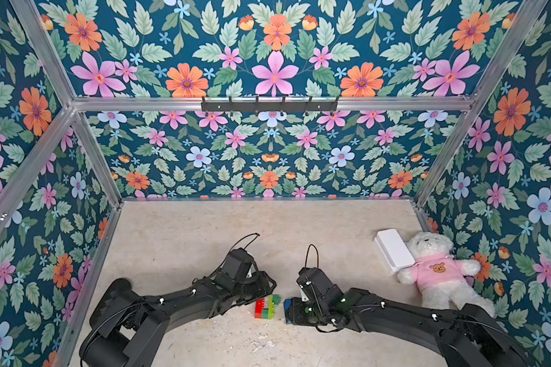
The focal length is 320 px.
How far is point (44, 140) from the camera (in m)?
0.827
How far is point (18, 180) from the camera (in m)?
0.728
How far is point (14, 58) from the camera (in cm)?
74.9
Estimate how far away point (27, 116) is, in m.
0.797
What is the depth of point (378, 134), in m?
1.054
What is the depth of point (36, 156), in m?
0.787
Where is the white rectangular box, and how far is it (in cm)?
(393, 250), 102.5 cm
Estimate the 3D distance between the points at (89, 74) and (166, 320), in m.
0.765
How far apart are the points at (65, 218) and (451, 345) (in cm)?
100.4
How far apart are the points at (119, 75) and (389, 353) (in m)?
1.071
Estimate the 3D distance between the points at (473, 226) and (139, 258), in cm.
106.6
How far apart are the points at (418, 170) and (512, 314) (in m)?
0.548
